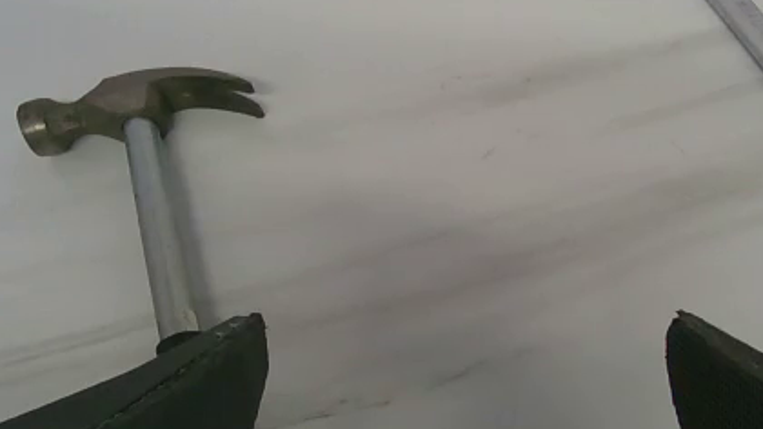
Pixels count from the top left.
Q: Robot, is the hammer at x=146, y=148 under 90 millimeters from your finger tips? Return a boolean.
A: False
